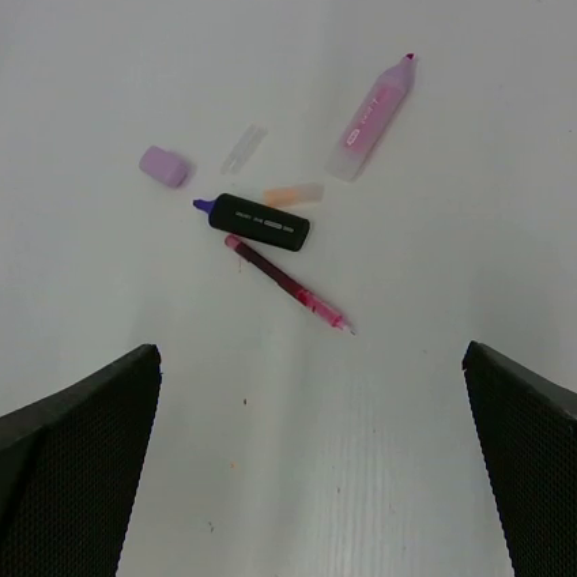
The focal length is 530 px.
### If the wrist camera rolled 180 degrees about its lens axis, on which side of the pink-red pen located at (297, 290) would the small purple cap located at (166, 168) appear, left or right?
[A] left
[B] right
B

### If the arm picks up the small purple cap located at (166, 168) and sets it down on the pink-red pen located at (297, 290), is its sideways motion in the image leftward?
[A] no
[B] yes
A

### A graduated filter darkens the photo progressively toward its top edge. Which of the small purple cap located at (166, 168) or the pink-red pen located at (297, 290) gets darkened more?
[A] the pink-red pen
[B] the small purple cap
B

